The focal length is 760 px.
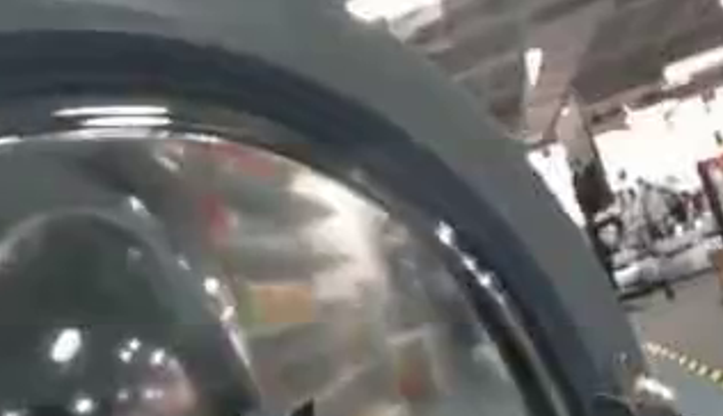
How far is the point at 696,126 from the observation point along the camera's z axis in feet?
26.980

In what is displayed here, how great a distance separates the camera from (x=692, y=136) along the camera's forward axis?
8195mm

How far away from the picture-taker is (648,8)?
28.742 ft

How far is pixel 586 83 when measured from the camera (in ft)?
29.051

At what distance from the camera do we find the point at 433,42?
28.615ft

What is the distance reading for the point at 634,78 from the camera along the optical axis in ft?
28.517

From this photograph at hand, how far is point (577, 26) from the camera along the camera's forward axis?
29.744ft
